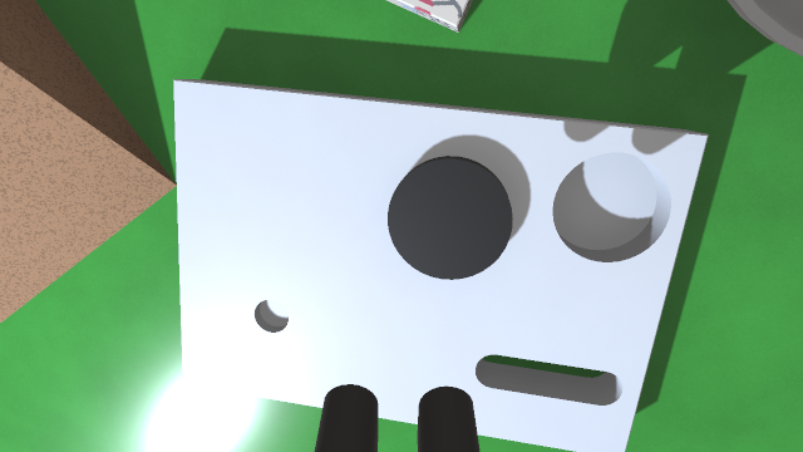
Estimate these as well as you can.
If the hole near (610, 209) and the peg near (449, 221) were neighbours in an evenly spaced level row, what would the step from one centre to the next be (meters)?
0.051

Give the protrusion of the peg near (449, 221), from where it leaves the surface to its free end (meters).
0.007

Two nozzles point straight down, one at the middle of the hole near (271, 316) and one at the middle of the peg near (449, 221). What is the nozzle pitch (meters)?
0.076

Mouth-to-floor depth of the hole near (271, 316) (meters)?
0.005

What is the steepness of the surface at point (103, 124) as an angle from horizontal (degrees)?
89

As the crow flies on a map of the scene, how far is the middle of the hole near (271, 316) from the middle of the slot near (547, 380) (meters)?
0.102

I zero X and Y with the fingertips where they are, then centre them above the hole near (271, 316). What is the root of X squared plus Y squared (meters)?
0.058

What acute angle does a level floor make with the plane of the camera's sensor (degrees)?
17

